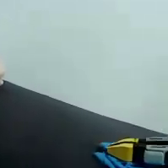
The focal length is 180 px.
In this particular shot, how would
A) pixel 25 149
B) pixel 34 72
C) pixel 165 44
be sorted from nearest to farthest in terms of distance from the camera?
pixel 25 149 < pixel 34 72 < pixel 165 44

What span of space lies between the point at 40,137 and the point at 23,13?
433mm

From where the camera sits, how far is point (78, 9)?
23.52 inches

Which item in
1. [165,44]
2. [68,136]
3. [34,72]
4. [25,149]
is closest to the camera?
[25,149]

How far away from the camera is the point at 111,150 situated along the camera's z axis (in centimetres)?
28.8

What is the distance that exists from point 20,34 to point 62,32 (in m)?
0.14

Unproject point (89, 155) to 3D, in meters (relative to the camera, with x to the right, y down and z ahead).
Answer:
(0.007, 0.121, 0.286)

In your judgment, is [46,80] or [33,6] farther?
[46,80]

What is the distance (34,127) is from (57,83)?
1.098 feet

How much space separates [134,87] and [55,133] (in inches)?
19.84

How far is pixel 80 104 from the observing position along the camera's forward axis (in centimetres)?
68.0

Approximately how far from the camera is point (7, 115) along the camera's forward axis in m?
0.31

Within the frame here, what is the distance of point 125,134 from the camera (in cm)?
53.8

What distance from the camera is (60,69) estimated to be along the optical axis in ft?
2.06

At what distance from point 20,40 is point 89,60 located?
255mm

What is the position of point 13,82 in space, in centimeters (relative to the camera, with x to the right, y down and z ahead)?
(-24.1, -1.1, 58.1)

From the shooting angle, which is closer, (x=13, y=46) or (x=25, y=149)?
(x=25, y=149)

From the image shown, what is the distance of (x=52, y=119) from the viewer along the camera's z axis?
0.40 metres

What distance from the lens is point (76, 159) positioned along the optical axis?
0.837 ft

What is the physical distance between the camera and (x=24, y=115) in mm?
352

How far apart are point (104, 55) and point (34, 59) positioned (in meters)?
0.26

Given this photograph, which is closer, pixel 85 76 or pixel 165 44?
pixel 85 76

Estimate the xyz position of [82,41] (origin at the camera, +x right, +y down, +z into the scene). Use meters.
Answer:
(-0.008, -0.151, 0.630)
